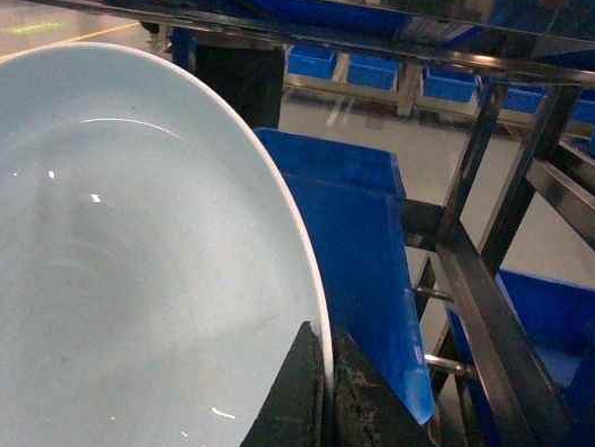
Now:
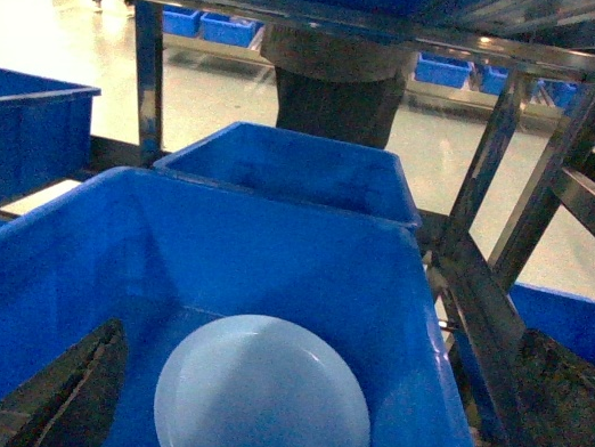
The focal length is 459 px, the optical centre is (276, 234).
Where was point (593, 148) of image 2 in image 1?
[559, 141]
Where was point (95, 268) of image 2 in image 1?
hidden
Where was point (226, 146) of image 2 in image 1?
hidden
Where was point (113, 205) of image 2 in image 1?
hidden
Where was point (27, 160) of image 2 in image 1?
hidden
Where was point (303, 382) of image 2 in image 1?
hidden
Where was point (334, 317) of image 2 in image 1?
[337, 272]
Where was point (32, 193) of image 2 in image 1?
hidden
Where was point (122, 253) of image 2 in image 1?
hidden
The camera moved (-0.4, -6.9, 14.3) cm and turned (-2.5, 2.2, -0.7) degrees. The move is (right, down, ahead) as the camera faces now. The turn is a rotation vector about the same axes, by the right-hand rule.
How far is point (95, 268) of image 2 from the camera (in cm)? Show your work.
Match in image 1: hidden, so can't triangulate
Depth ≈ 47.0 cm
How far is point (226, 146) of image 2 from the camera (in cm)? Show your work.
Match in image 1: hidden, so can't triangulate
Depth ≈ 82.9 cm
